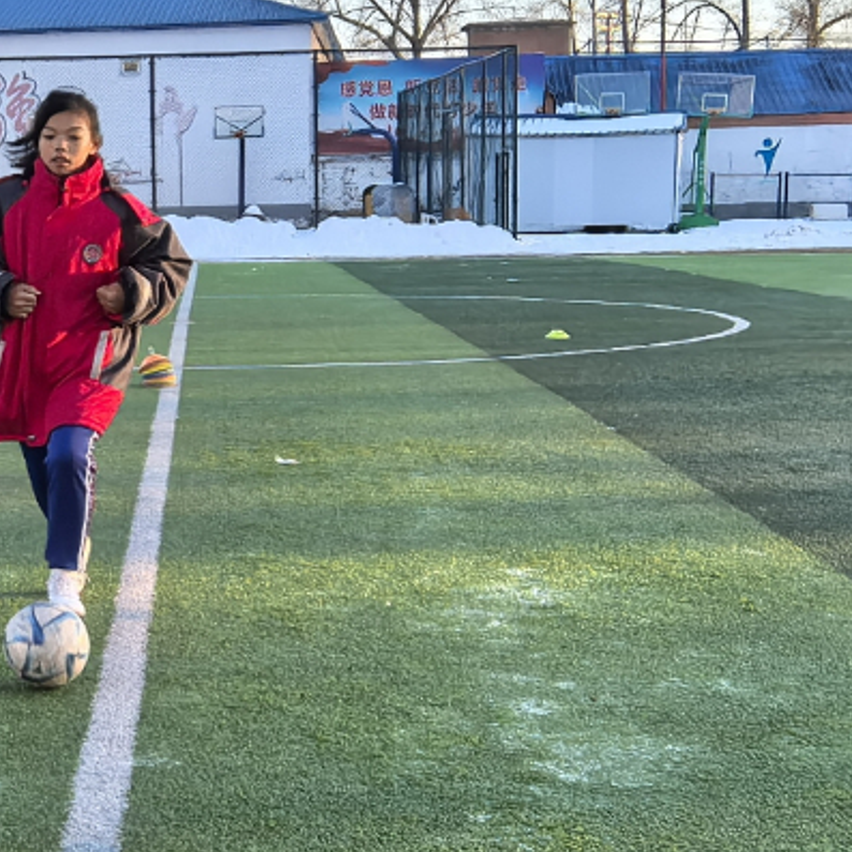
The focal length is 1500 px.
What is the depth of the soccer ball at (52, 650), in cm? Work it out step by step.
Endpoints: (46, 601), (46, 688)
Physical size: about 25.5 cm
Size in pixels = 688 - 601 = 87 px
Distance = focal length * physical size / size in pixels = 1500 * 25.5 / 87 = 439.7 cm
